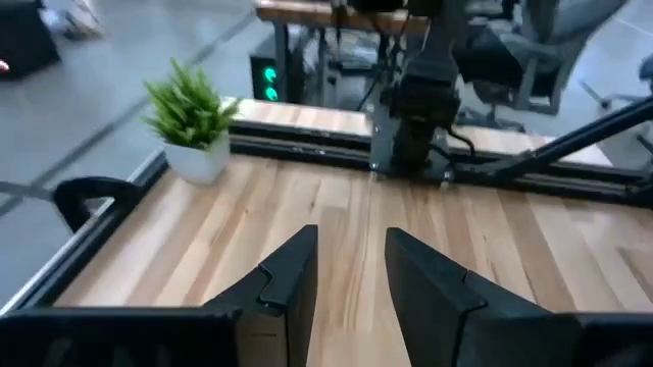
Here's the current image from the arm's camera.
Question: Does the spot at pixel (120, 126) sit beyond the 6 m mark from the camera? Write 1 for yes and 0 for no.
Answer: 0

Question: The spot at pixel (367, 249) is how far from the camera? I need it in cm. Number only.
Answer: 41.0

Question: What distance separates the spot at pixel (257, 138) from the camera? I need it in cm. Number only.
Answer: 57.1

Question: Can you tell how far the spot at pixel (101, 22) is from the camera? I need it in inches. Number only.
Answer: 139.1

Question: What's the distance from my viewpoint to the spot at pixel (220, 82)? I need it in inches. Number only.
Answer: 103.3

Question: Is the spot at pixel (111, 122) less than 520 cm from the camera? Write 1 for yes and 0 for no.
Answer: 1

